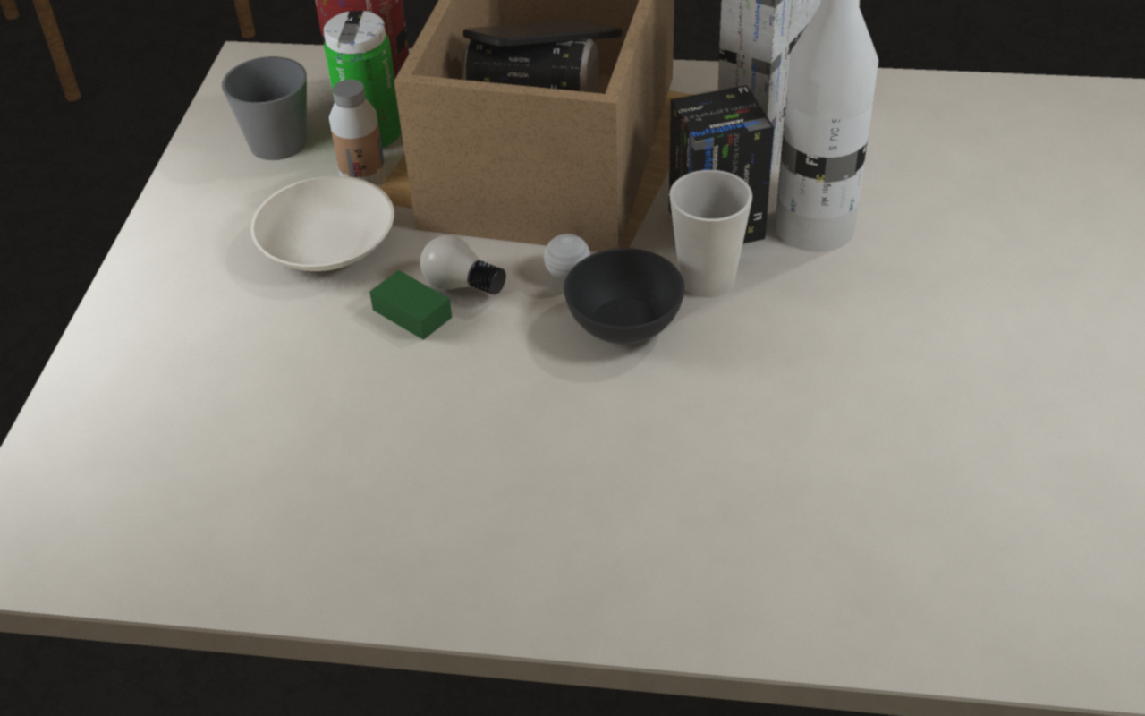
the cup at (708, 238) depth value:
1.21 metres
the bottle at (356, 133)–the bowl at (623, 294) distance:
0.31 metres
the bowl at (623, 294) depth estimate:
1.27 metres
